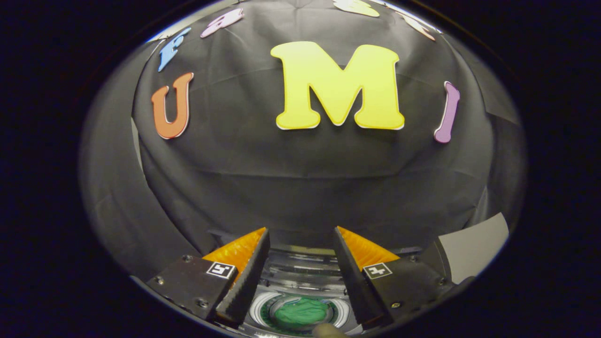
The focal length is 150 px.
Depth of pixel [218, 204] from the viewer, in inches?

Approximately 22.5 inches.

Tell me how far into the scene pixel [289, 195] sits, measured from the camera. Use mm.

Roughly 502 millimeters.

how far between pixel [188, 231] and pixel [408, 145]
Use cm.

About 124.0 centimeters apart.

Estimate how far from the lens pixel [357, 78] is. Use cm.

That's 30.1 centimeters.

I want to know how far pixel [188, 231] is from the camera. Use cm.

67.2 centimeters.

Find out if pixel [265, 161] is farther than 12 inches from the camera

Yes.

